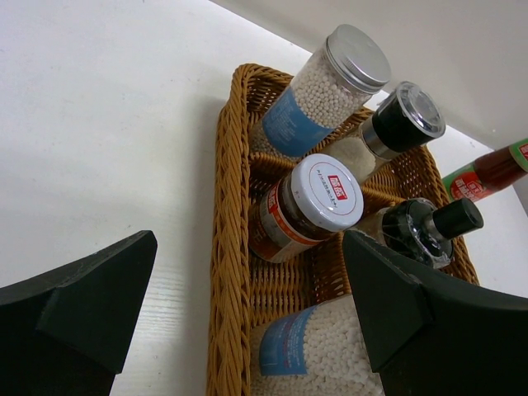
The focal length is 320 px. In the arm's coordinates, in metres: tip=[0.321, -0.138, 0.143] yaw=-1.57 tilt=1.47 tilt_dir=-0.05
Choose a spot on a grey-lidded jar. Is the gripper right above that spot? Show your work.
Grey-lidded jar: pixel (349, 69)
Going straight down, the gripper lands at: (168, 306)
Error right in the picture ≈ 0.066 m
Error up in the picture ≈ 0.141 m
Picture right, in the arm's axes = (cos(yaw), sin(yaw)) = (cos(-1.57), sin(-1.57)) = (0.001, -1.000)
Picture up, in the arm's axes = (-sin(yaw), cos(yaw)) = (1.000, 0.001)
Move = error right · picture right + error up · picture up = 0.066 · (0.001, -1.000) + 0.141 · (1.000, 0.001) = (0.141, -0.066) m
Goal = tip + move = (0.321, -0.138) + (0.141, -0.066) = (0.462, -0.204) m
Distance to move = √(0.141² + (-0.066)²) = 0.156 m
Lined up (within 0.02 m)? 0.156 ≥ 0.02, so no
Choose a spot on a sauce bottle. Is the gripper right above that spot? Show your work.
Sauce bottle: pixel (497, 169)
Going straight down, the gripper lands at: (168, 306)
Error right in the picture ≈ 0.368 m
Error up in the picture ≈ 0.194 m
Picture right, in the arm's axes = (cos(yaw), sin(yaw)) = (cos(-1.57), sin(-1.57)) = (0.001, -1.000)
Picture up, in the arm's axes = (-sin(yaw), cos(yaw)) = (1.000, 0.001)
Move = error right · picture right + error up · picture up = 0.368 · (0.001, -1.000) + 0.194 · (1.000, 0.001) = (0.194, -0.368) m
Goal = tip + move = (0.321, -0.138) + (0.194, -0.368) = (0.515, -0.506) m
Distance to move = √(0.194² + (-0.368)²) = 0.416 m
Lined up (within 0.02 m)? 0.416 ≥ 0.02, so no
